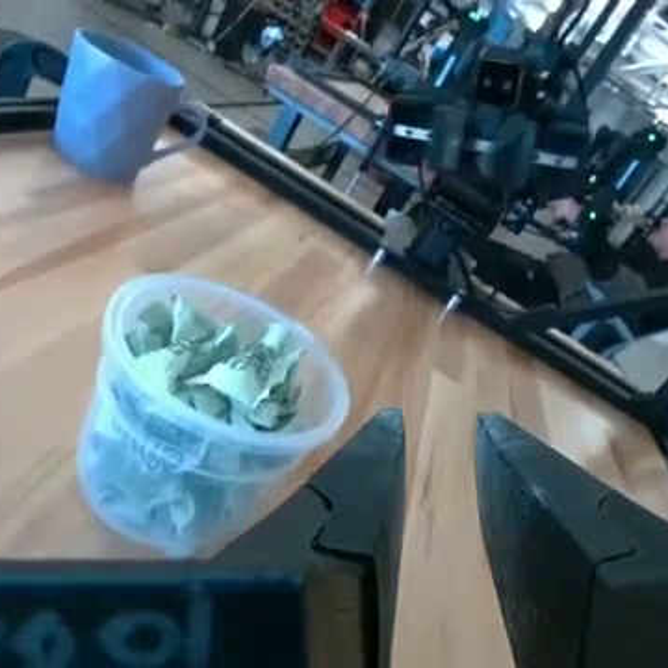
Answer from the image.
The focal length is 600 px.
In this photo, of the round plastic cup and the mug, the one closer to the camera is the round plastic cup.
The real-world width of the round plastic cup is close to 79 mm.
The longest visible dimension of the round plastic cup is 118 mm.
